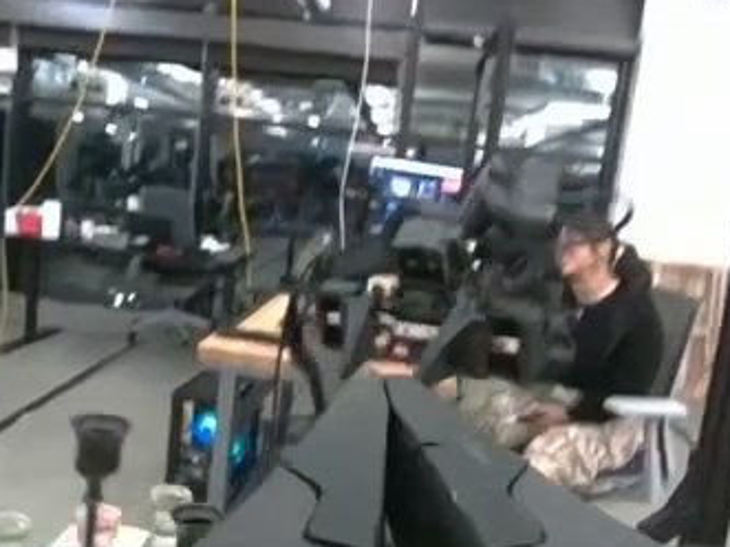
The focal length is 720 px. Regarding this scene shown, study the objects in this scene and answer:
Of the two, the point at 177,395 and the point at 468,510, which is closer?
the point at 468,510

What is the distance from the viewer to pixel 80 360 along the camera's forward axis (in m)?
4.329

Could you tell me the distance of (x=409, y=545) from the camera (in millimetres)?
87

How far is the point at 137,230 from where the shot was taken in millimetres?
4438

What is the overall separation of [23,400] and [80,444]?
3.612m

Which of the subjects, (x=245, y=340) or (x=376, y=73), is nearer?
(x=245, y=340)

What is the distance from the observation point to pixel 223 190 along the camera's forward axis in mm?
4635

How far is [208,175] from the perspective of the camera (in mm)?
4636

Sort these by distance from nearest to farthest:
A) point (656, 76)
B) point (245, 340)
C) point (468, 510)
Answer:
point (468, 510) → point (245, 340) → point (656, 76)

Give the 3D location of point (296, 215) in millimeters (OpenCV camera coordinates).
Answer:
(-449, -375, 4621)

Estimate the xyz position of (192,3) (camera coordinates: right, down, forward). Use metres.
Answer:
(-1.097, -1.714, 4.510)

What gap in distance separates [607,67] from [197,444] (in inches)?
126.80

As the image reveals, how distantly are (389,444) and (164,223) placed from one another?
4560 millimetres

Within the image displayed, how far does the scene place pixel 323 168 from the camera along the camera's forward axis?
4.589m

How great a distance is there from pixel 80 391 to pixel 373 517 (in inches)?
162.36

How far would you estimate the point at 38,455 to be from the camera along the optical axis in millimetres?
3020

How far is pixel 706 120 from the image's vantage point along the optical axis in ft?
13.246
